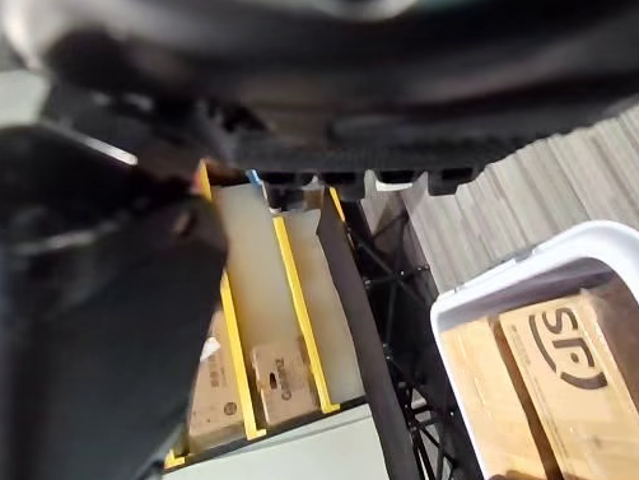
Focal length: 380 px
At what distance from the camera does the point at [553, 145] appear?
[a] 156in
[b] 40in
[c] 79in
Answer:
[b]
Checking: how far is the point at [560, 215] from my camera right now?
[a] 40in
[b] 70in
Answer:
[a]
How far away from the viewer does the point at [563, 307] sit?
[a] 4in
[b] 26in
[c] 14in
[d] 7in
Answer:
[c]
